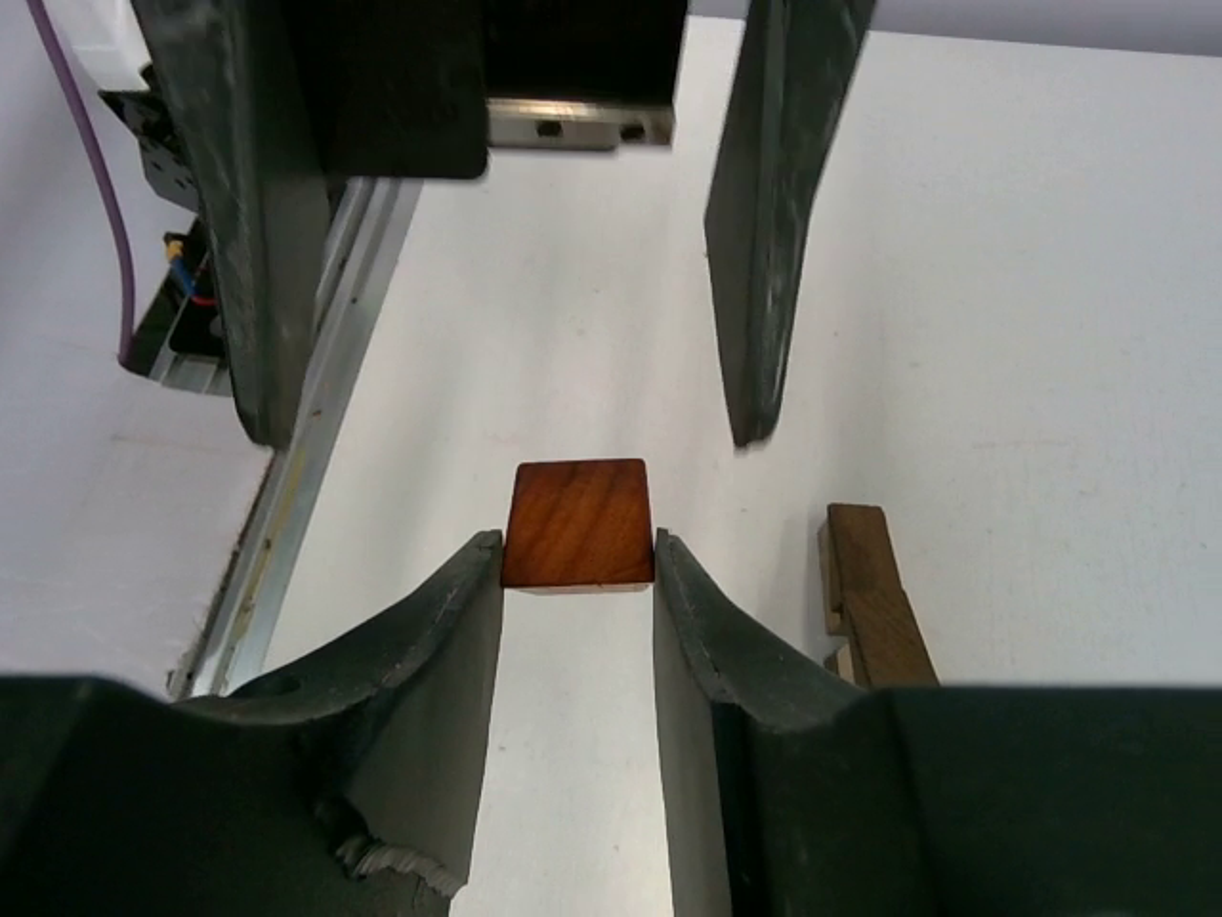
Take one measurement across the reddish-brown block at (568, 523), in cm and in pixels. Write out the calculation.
Physical size ≈ 2.9 cm
Opposite edges: (508, 526), (649, 521)
Size in pixels = sqrt((649 - 508)^2 + (526 - 521)^2) = 141 px
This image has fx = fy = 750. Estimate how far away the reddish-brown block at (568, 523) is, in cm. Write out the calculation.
Depth = focal length * physical size / size in pixels = 750 * 2.9 / 141 = 15.4 cm
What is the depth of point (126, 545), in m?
0.420
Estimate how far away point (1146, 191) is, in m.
0.524
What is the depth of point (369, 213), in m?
0.547
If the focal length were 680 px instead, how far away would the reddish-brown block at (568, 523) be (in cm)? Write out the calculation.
Depth = focal length * physical size / size in pixels = 680 * 2.9 / 141 = 14.0 cm
